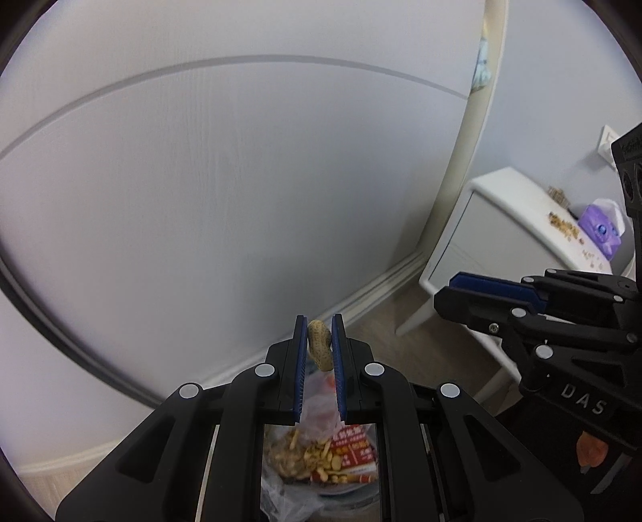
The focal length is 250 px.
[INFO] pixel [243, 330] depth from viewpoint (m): 0.422
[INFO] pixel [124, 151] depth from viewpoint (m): 0.135
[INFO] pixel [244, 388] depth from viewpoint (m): 0.069
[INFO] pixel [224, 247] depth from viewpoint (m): 0.277
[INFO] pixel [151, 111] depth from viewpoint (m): 0.130
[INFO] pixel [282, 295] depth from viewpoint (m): 0.437
